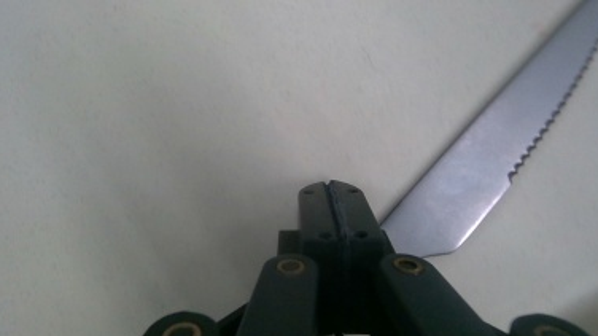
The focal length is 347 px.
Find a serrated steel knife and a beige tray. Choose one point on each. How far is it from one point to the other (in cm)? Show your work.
Serrated steel knife: at (500, 136), depth ≈ 10.7 cm
Beige tray: at (116, 120), depth ≈ 12.1 cm
Gap across the image ≈ 12.6 cm
Depth gap = 12.1 - 10.7 = 1.4 cm
Distance = √(gap across the image² + depth gap²) = √(12.6² + 1.4²) = 12.7 cm
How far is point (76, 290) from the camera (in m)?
0.12
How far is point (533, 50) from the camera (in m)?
0.11
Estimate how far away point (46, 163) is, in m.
0.12
